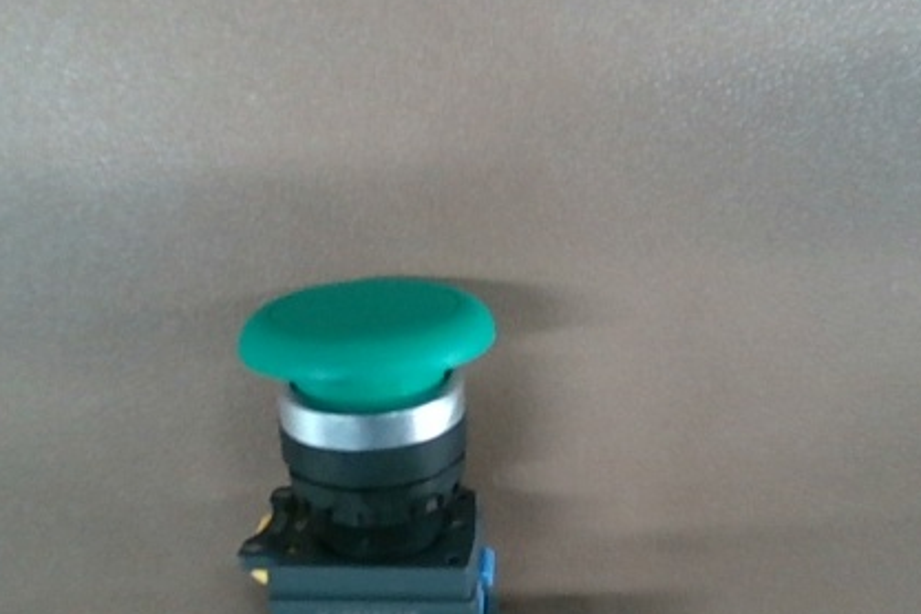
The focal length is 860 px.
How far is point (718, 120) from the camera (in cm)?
13.8
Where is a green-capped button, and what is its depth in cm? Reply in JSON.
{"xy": [361, 343], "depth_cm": 12.4}
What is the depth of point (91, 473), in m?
0.16
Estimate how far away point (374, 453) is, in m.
0.13
